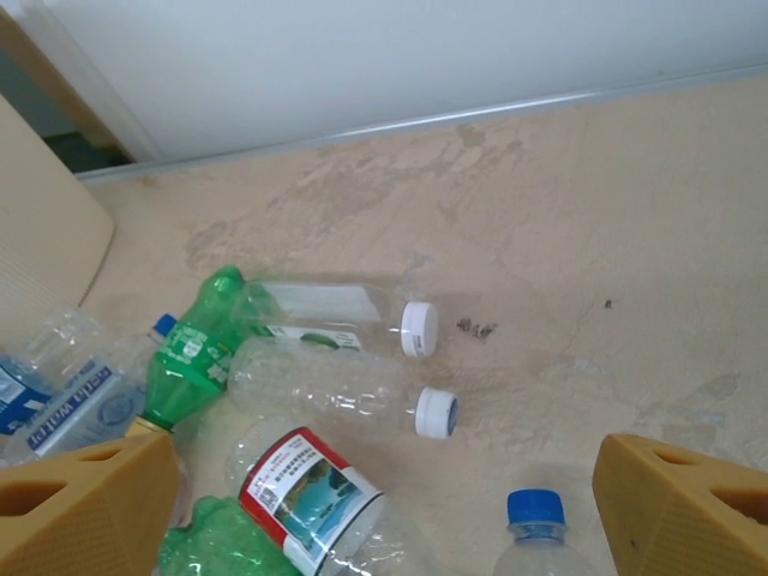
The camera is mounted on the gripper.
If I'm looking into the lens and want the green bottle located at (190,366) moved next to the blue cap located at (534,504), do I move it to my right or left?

left

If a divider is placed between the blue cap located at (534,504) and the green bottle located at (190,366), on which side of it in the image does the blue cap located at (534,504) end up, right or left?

right

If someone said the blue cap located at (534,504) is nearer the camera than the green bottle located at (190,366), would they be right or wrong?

right

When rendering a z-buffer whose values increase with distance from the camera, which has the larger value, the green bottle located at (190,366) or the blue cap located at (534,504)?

the green bottle

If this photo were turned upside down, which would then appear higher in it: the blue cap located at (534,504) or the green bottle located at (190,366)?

the blue cap

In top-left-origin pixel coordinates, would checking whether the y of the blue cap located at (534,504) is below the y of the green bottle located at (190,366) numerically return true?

no

